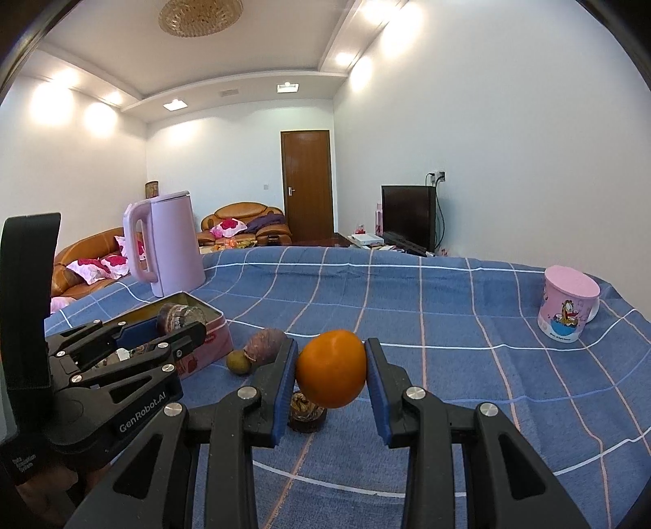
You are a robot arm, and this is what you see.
Depth reading at the point at (355, 258)?
A. 0.11 metres
B. 0.23 metres
C. 0.45 metres
D. 0.06 metres
Answer: C
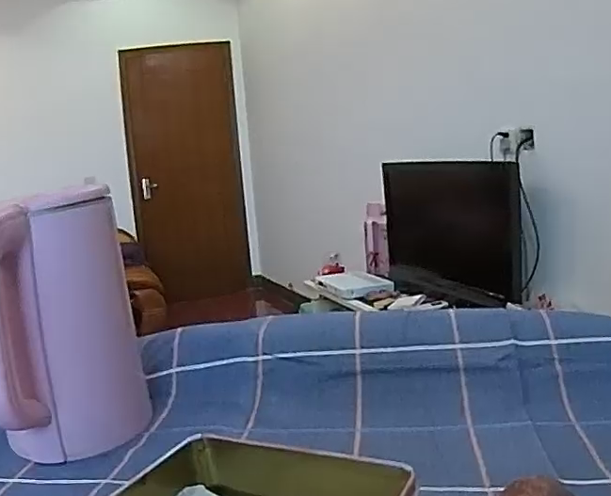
Depth reading at the point at (547, 369)?
A. 0.46 metres
B. 0.98 metres
C. 0.21 metres
Answer: A
